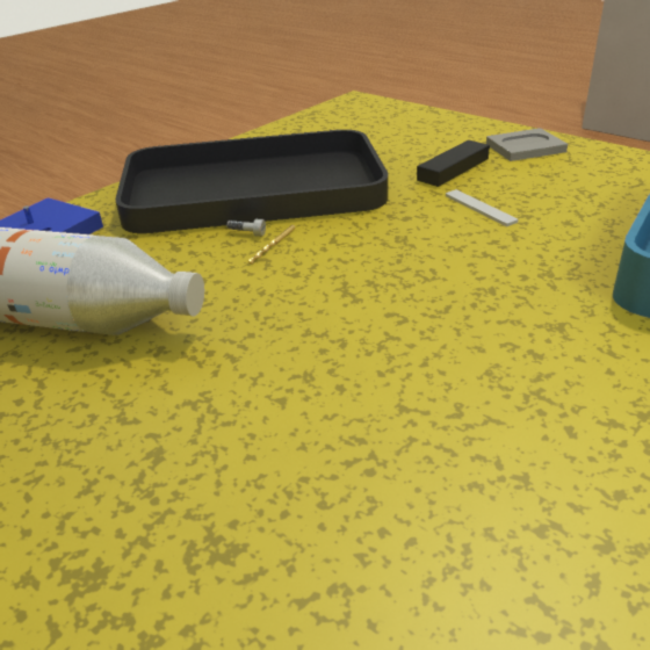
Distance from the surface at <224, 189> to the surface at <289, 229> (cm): 12.0
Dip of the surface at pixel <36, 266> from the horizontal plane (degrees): 42
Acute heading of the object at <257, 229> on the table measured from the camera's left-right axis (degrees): 16
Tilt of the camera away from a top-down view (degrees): 55
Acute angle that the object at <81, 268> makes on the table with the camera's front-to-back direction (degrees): 74
